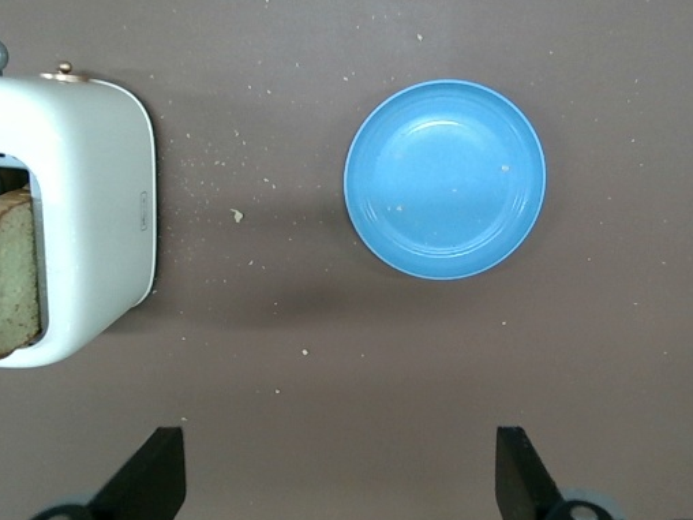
### Gripper needs clearance from the white toaster. Right or left?
right

### Taking the white toaster as reference, does the blue plate at (446, 179) lie to the right or left of it in the picture?
right

